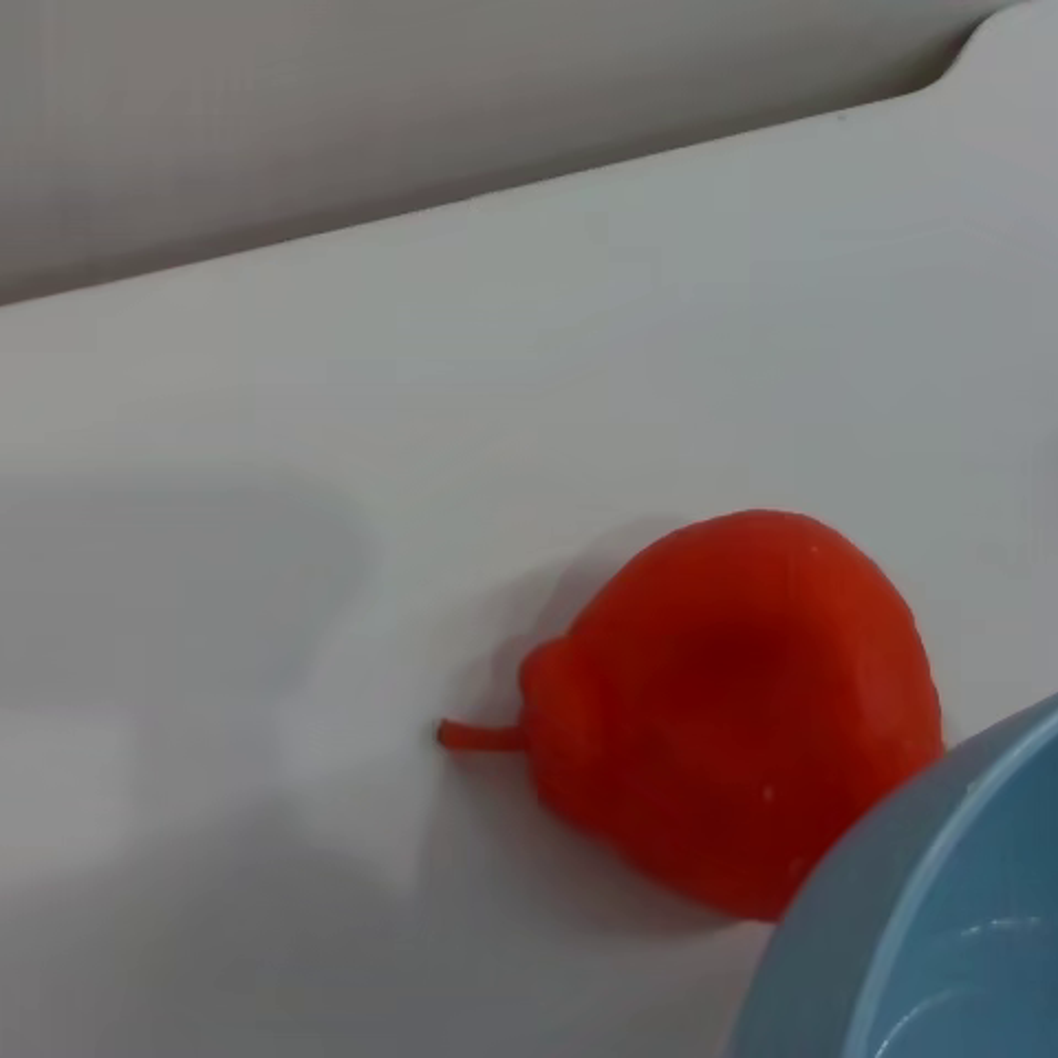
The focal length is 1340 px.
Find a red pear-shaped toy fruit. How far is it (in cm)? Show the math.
Pixel: (732, 704)
Endpoints: (593, 836), (869, 560)
Span in pixels = sqrt((869 - 593)^2 + (836 - 560)^2) = 390 px
Real span: about 8.0 cm
Distance = focal length * real span / span in pixels = 1340 * 8.0 / 390 = 27.5 cm
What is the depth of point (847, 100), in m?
0.447
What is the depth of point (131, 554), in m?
0.312
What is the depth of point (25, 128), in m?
0.314
